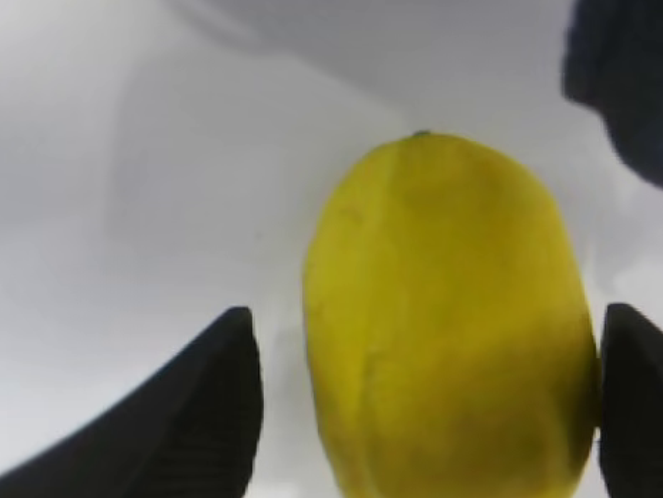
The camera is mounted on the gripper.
### What's the depth of the yellow lemon at (445, 347) in this frame? Measure in centimetres.
The camera is 10.2 cm from the yellow lemon at (445, 347).

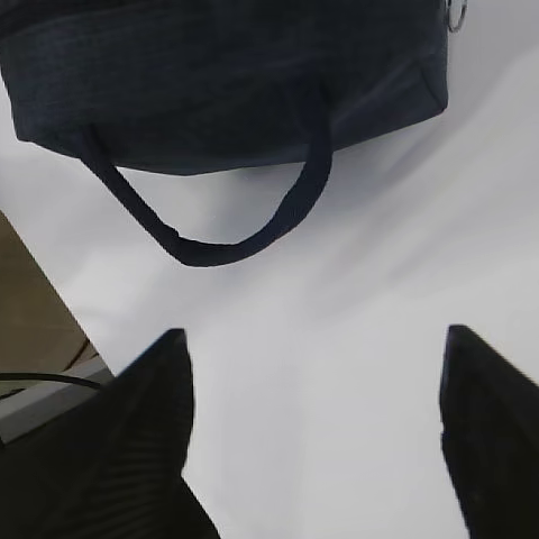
### What's the depth of the bag at (215, 79) in this frame? Measure in centimetres.
The camera is 25.9 cm from the bag at (215, 79).

